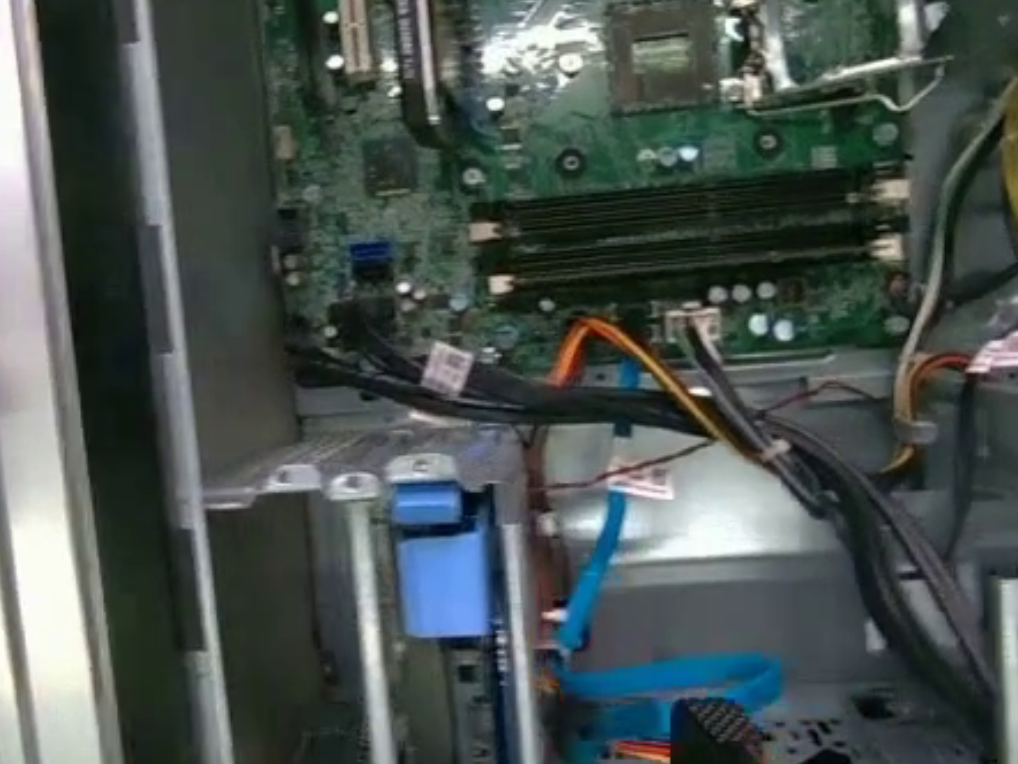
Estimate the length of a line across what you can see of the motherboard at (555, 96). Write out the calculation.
Physical size ≈ 23.7 cm
Edges: (268, 96), (887, 96)
Size in pixels = 887 − 268 = 619 px
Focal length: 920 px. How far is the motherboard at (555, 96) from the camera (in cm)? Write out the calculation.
Distance = focal length × physical size / size in pixels = 920 × 23.7 / 619 = 35.2 cm
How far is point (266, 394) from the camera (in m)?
0.333
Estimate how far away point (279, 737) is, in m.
0.322
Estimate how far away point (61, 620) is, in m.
0.422
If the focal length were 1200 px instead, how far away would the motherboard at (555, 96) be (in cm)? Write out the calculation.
Distance = focal length × physical size / size in pixels = 1200 × 23.7 / 619 = 45.9 cm
